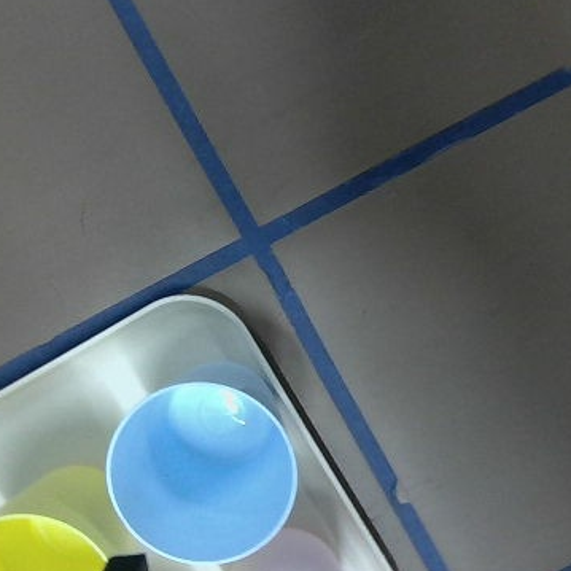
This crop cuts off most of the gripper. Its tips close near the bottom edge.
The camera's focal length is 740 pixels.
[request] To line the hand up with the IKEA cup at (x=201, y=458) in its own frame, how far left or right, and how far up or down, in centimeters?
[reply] 7.1 centimeters left; 4.6 centimeters down
